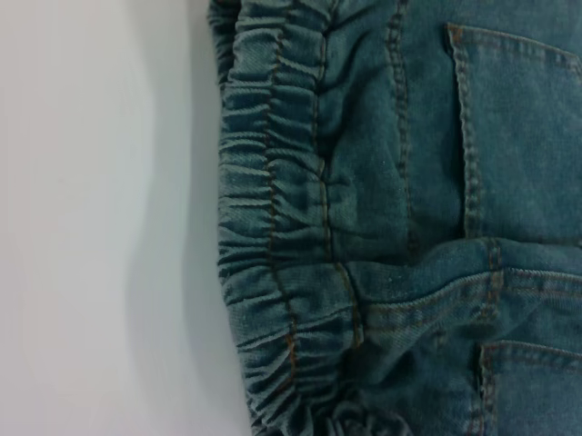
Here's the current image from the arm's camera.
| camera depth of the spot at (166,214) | 19 cm |
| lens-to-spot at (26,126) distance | 17 cm |
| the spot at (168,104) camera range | 20 cm |
